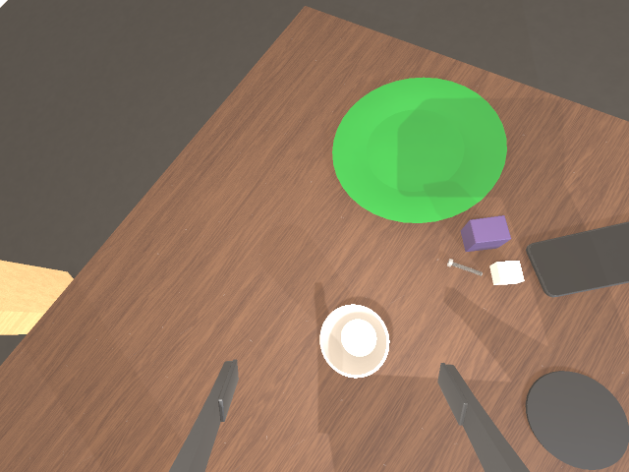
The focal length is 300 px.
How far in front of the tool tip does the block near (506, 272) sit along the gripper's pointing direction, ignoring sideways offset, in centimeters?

24.5cm.

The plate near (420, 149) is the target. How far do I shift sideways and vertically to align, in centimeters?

Needs 15.8cm right and 7.8cm up to point at the plate.

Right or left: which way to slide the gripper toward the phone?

Right, no doubt.

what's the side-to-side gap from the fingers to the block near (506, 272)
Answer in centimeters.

That's 23.5cm right.

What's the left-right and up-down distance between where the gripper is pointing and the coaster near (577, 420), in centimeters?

I'd say 29.2cm right and 21.4cm down.

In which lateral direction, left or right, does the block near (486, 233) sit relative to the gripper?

Easy: right.

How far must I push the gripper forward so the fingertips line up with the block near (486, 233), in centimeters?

Still 25.8cm.

